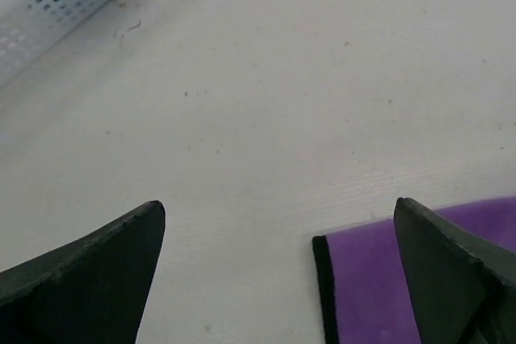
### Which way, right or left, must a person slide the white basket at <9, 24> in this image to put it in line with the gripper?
Right

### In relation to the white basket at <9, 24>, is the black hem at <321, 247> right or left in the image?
Right

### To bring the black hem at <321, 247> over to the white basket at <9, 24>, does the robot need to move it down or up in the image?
Up

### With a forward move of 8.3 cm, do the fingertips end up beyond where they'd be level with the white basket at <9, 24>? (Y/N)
N

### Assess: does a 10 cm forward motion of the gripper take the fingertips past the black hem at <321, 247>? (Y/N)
Y

